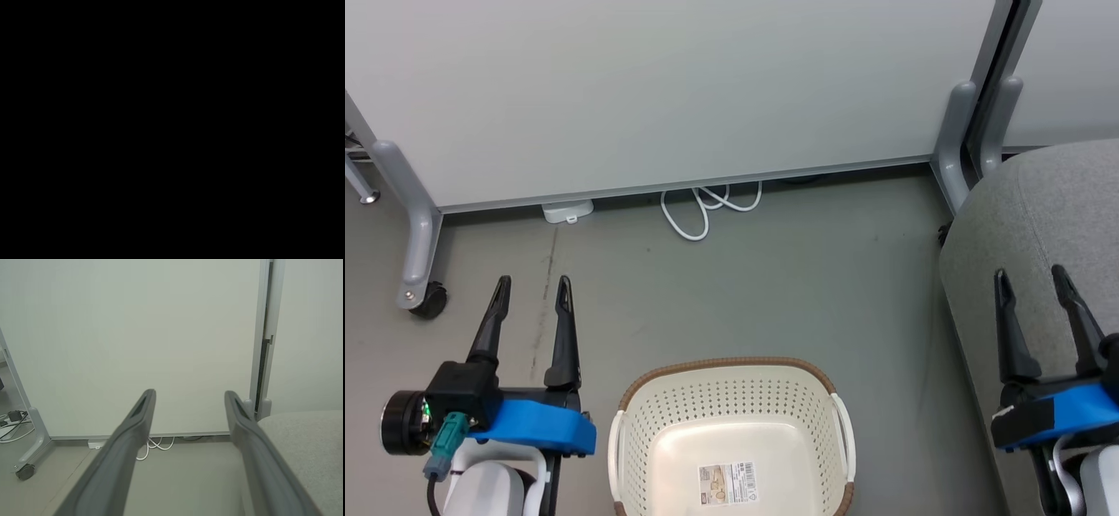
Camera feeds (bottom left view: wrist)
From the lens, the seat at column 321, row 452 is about 27 cm away.
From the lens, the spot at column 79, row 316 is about 65 cm away.
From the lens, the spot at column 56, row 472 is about 79 cm away.
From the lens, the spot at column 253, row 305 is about 56 cm away.
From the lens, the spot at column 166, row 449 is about 83 cm away.
